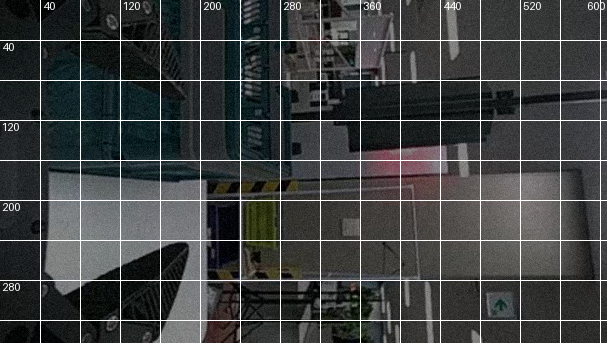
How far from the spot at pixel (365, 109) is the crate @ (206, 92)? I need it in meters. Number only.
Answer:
1.31
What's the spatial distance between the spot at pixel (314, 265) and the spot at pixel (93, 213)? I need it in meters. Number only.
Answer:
1.96
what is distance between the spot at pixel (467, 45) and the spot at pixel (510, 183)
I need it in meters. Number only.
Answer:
2.47
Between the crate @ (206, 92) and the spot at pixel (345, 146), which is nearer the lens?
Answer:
crate @ (206, 92)
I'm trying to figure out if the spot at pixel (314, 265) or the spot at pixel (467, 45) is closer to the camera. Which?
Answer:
spot at pixel (314, 265)
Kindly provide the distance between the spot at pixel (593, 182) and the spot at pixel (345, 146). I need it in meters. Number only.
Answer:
1.63
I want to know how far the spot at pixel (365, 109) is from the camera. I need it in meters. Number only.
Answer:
1.54
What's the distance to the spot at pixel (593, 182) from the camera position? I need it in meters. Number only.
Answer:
1.99
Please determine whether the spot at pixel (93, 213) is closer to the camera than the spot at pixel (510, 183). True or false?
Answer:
True
